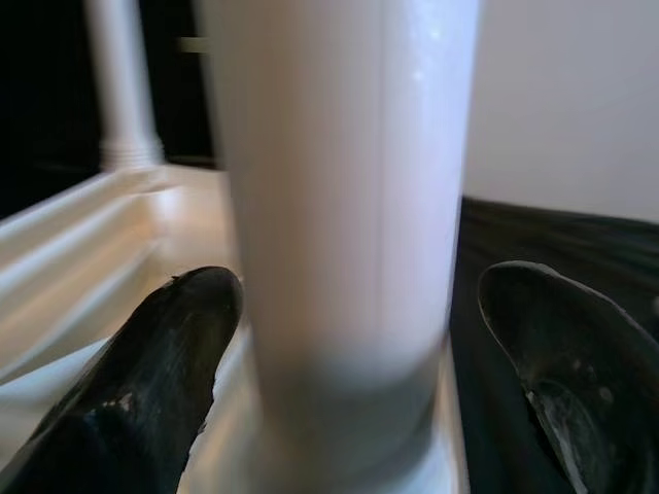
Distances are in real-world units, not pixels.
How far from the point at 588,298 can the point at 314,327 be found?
0.046 metres

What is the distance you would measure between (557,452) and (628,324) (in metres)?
0.025

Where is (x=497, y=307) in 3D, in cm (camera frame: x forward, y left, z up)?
(9.0, -3.7, -1.4)

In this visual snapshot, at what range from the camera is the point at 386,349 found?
0.067 m

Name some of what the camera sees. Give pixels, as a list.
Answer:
- leg (346, 236)

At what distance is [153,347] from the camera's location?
0.066 meters

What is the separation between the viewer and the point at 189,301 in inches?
2.77

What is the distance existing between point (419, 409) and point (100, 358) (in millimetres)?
53

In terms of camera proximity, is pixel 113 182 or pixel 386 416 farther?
pixel 113 182

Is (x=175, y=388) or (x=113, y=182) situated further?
(x=113, y=182)

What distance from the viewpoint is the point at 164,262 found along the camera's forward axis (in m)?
0.353

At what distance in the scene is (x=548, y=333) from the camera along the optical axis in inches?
2.91

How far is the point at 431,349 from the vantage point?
71 mm

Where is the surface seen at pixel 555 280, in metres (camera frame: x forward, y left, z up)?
(0.079, -0.043, -0.008)

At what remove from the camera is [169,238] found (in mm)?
382

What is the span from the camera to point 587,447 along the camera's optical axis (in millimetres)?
64

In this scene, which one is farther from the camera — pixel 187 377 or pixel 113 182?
pixel 113 182

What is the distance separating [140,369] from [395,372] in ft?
0.132
